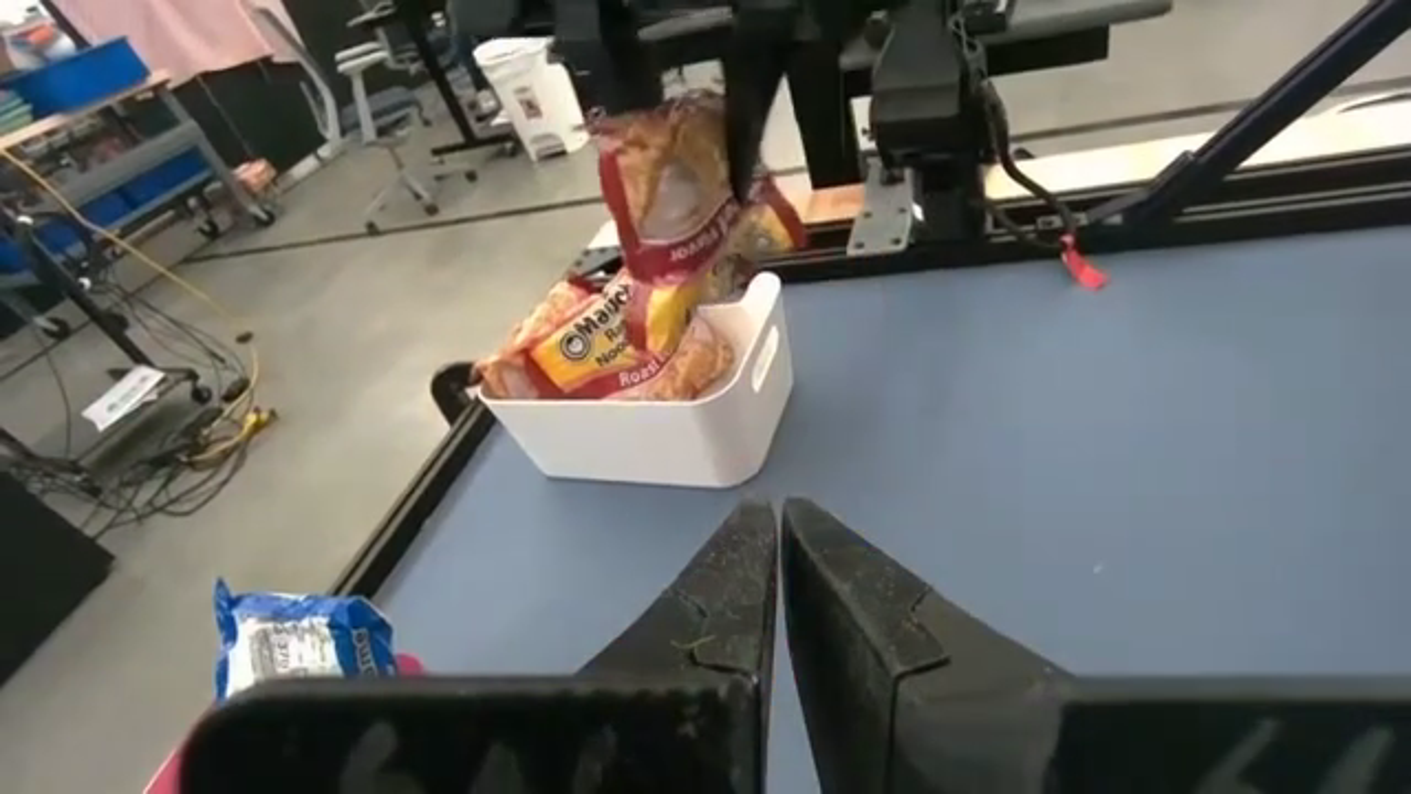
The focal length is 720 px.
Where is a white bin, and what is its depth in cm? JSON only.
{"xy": [693, 442], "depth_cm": 43.7}
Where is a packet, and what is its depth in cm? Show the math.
Pixel: (292, 636)
Endpoints: (221, 640), (391, 640)
Size in the image = 391 - 221 = 170 px
Actual size ≈ 8.0 cm
Distance from the camera = focal length · actual size / size in the image = 720 · 8.0 / 170 = 33.9 cm
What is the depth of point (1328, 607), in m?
0.304
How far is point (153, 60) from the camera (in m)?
4.002
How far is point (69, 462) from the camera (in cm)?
249.0
